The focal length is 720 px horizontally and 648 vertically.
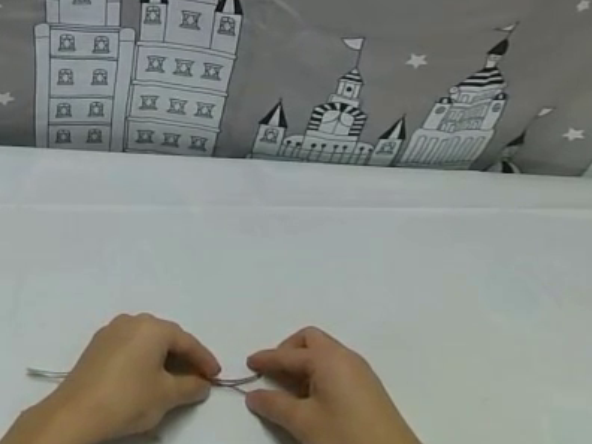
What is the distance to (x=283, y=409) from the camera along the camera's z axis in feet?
1.705

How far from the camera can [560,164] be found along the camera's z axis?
83.3cm

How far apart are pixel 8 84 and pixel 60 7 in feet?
0.346

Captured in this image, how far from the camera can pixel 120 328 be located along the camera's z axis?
1.593ft

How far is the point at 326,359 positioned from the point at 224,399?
0.087m

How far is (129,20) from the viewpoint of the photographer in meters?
0.622

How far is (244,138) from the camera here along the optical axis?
29.39 inches

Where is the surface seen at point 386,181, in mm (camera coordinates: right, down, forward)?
(82, -44, 722)

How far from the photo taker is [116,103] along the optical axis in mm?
695

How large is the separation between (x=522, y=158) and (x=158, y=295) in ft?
1.451

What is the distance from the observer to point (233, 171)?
685 millimetres

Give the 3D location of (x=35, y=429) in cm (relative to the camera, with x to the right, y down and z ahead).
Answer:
(-15.0, 13.5, 42.6)

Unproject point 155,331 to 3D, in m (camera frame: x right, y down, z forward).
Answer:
(-0.091, 0.080, 0.483)

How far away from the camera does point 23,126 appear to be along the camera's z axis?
2.241ft

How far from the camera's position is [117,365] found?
45.3 centimetres

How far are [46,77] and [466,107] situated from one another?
40.1 centimetres
